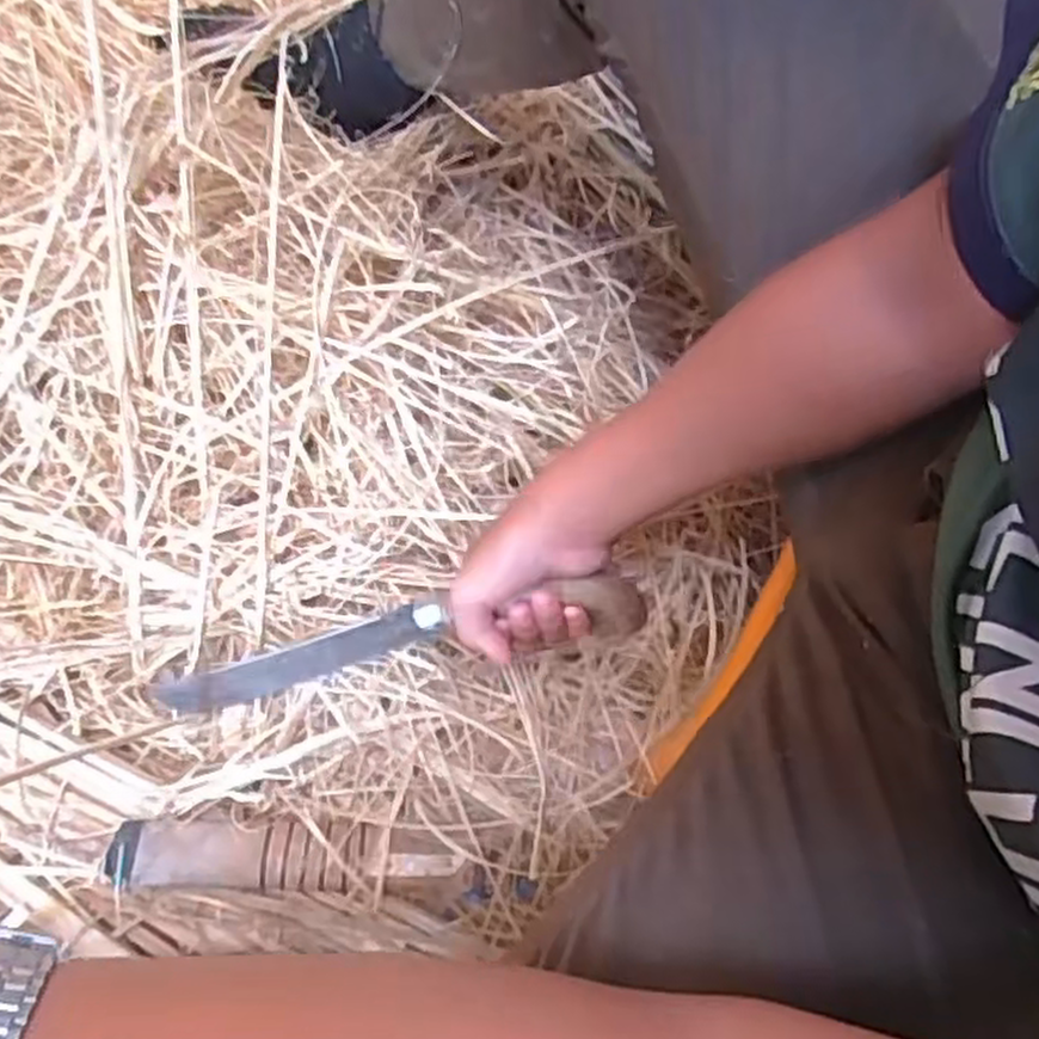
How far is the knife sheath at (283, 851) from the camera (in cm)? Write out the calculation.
Opposite edges: (104, 856), (460, 856)
Actual span ≈ 25.6 cm
Span in the image = 460 - 104 = 356 px
Focal length ≈ 910 px
Distance = focal length · actual span / span in the image = 910 · 25.6 / 356 = 65.4 cm
